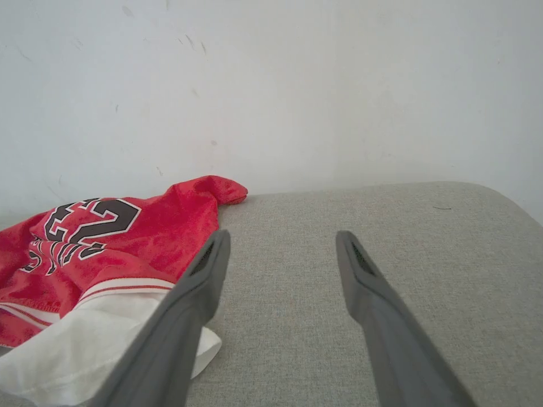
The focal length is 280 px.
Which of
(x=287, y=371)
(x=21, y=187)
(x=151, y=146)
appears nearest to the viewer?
(x=287, y=371)

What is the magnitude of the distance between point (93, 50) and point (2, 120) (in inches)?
10.01

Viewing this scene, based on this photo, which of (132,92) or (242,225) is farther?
(132,92)

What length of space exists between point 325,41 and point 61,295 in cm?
43.9

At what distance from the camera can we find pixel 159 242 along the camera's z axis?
321 millimetres

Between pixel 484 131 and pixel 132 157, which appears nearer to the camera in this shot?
pixel 484 131

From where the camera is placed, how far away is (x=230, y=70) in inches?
16.92

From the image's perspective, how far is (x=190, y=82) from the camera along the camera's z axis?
447mm

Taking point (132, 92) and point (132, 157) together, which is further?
point (132, 157)

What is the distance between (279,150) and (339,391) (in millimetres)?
391

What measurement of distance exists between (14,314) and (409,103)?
0.545m

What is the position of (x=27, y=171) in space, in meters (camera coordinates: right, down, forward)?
(-0.506, -0.066, 0.582)

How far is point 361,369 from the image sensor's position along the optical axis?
0.193 metres

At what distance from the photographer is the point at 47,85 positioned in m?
0.468

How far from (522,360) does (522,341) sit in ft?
0.058

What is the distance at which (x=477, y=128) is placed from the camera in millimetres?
445

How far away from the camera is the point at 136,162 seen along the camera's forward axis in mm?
545

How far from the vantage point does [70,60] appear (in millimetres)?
441

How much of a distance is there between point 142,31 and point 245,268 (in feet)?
1.240

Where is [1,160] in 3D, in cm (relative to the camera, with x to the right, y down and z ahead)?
(-55.3, -8.9, 57.0)

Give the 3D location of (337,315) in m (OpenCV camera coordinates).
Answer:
(0.054, 0.093, 0.229)

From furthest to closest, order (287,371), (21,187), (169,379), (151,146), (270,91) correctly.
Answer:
(21,187), (151,146), (270,91), (287,371), (169,379)

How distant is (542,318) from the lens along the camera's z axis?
0.690 ft
